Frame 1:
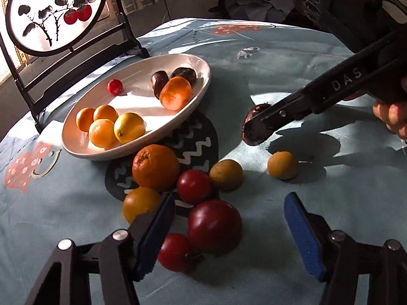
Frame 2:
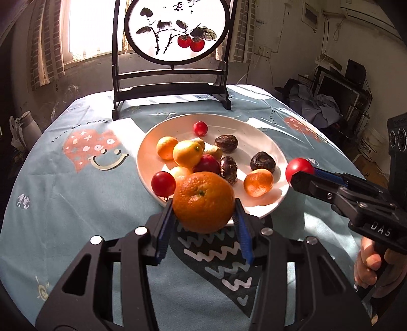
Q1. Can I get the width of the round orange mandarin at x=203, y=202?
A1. That'd be about 0.043 m.

